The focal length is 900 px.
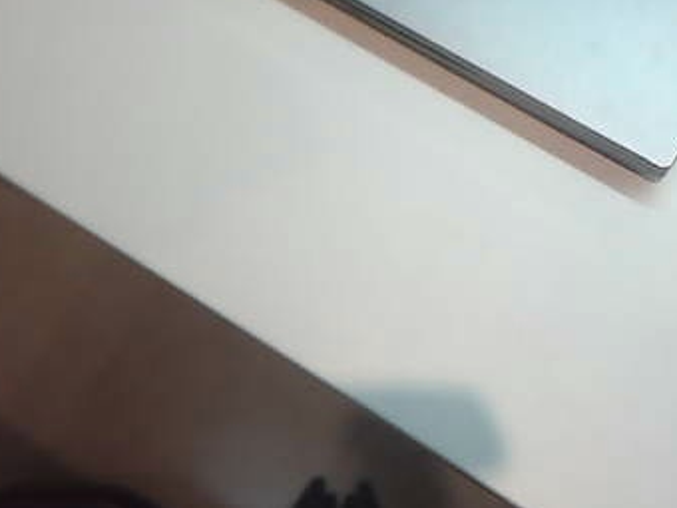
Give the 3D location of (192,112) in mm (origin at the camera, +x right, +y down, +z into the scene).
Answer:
(-68, -66, 425)

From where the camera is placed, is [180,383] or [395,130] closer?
[395,130]

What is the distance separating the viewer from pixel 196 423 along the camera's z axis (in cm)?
119.2

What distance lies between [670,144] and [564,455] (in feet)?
0.45

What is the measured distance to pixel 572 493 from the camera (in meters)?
0.36

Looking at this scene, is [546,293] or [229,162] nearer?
[546,293]

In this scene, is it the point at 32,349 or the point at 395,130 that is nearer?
the point at 395,130

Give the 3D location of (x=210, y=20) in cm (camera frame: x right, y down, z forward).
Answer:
(-6.2, -11.2, 43.7)

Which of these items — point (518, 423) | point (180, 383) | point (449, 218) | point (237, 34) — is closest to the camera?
point (518, 423)

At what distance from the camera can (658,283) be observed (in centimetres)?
38.0

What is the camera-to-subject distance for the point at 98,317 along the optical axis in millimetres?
1237

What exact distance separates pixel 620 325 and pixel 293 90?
0.18 metres

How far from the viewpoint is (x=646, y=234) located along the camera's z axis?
386mm

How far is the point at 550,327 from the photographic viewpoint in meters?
0.38

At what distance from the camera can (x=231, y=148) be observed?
0.42 meters

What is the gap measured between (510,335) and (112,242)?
0.18 m

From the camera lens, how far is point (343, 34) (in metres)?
0.43

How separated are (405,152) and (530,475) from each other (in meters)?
0.15

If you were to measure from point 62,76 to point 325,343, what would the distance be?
18.0 centimetres

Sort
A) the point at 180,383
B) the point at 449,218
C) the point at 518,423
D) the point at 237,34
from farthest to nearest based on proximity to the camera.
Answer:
1. the point at 180,383
2. the point at 237,34
3. the point at 449,218
4. the point at 518,423

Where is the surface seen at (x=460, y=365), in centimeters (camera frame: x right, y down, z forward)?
(5.1, 4.6, 38.1)

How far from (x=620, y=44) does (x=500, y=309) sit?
0.426 ft

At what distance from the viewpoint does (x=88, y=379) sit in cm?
122.2
